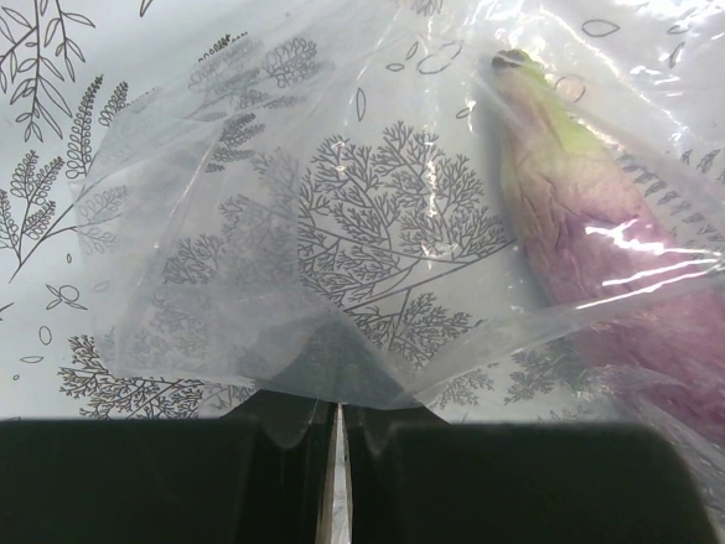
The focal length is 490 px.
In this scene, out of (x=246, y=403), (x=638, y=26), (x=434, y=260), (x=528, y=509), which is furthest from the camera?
(x=434, y=260)

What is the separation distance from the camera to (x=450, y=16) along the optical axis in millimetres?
109

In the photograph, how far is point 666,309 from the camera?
14.2 centimetres

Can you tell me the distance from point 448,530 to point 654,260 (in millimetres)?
135

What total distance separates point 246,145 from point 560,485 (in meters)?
0.110

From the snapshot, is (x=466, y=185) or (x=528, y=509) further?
(x=466, y=185)

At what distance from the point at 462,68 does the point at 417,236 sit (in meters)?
0.044

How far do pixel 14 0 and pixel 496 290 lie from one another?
140 millimetres

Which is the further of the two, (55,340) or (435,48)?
(55,340)

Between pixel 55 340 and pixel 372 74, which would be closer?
pixel 372 74

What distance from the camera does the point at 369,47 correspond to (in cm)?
11.2

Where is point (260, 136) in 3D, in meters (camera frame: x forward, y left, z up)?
(0.121, 0.025, 0.034)

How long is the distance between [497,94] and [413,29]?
0.083 feet

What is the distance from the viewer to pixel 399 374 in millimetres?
159

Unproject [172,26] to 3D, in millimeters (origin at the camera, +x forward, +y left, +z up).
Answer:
(108, 43, 56)

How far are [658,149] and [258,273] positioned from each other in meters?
0.111

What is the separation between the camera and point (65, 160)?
0.122 m

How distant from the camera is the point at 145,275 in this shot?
0.139m

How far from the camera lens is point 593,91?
11.7 centimetres

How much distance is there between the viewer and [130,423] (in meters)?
0.033

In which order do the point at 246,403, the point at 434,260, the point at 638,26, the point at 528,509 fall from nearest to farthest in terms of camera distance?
the point at 528,509, the point at 246,403, the point at 638,26, the point at 434,260

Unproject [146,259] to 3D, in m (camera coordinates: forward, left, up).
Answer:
(0.137, 0.062, 0.004)

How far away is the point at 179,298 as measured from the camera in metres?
0.144
